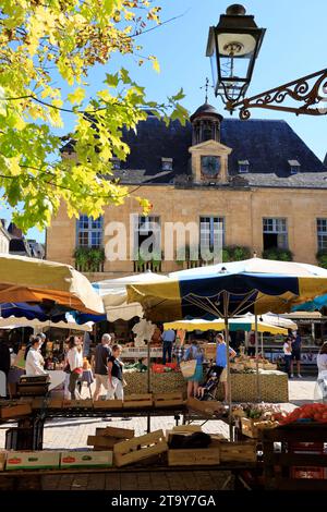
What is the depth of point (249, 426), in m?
5.488
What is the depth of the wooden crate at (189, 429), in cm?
544.1
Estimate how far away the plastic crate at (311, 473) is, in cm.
449.6
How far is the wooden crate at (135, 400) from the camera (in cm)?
696.9
